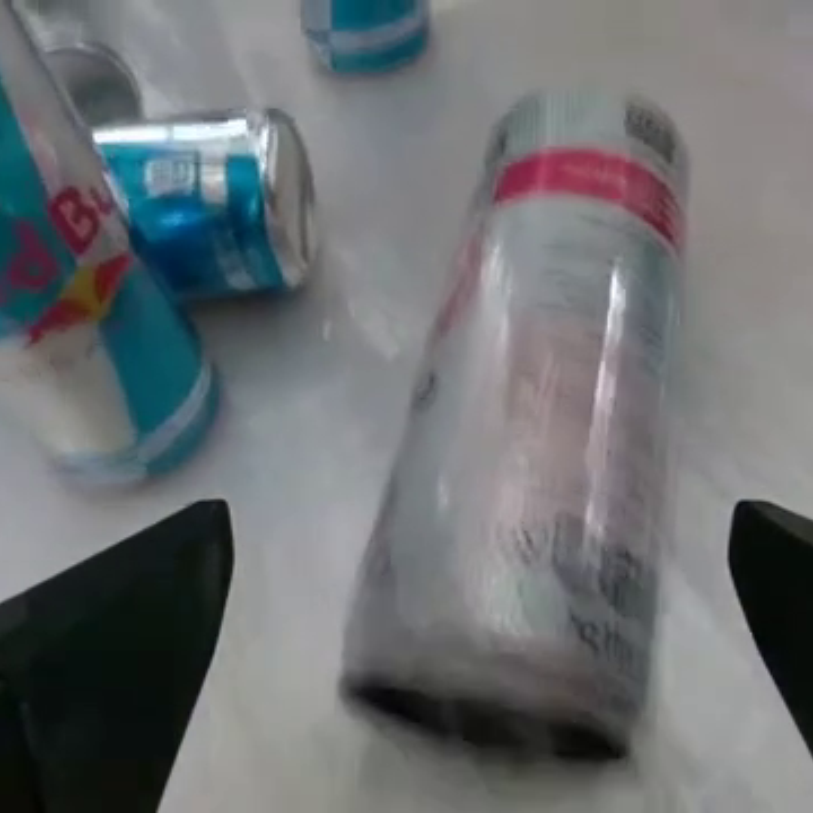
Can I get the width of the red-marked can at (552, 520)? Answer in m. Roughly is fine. 0.05 m.
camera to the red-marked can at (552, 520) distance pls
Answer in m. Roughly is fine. 0.12 m.
